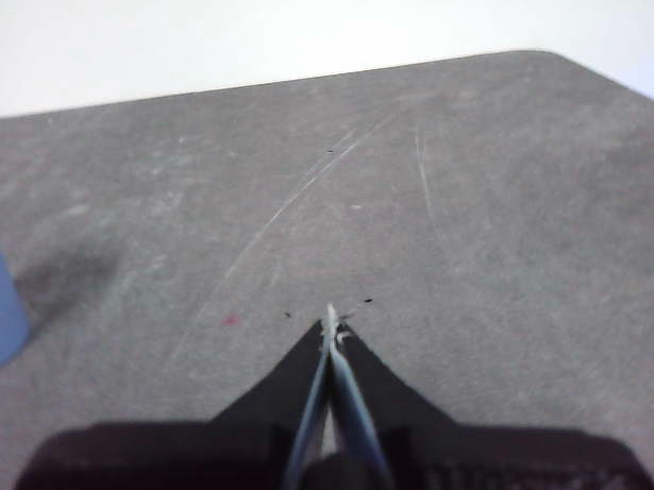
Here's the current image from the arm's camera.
The scene depth at the point at (321, 26) is six hundred eighty-five millimetres.
Looking at the point at (625, 188) and the point at (359, 6), the one further back is the point at (359, 6).
The point at (359, 6) and the point at (321, 26) are fifty-nine millimetres apart.
The range from the camera to the point at (414, 339) is two hundred eighty millimetres.
The range from the camera to the point at (626, 100) is five hundred thirty-five millimetres.
